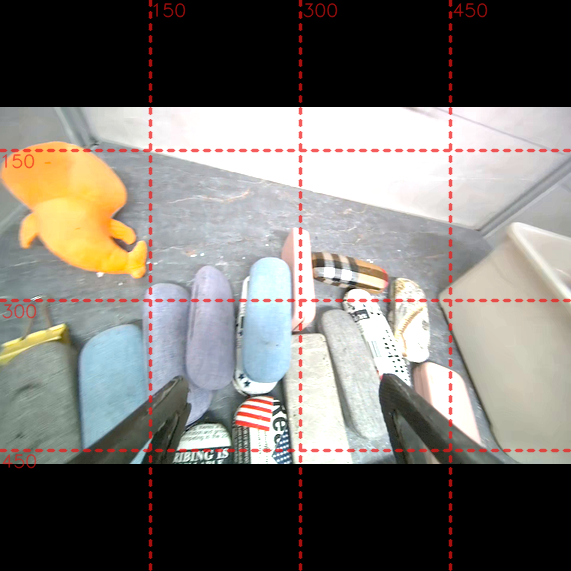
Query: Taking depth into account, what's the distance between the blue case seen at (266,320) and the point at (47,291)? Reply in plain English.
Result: Approximately 30.3 centimeters.
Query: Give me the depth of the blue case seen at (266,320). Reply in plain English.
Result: Roughly 25.4 centimeters.
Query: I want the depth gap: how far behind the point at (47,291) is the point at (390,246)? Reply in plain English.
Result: By about 23.6 centimeters.
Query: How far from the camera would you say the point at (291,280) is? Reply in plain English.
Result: Around 30.4 centimeters.
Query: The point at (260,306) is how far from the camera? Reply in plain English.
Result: 26.3 centimeters.
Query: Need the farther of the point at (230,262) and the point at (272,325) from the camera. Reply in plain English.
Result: Looks like the point at (230,262).
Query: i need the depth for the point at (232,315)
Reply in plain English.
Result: Close to 28.2 centimeters.
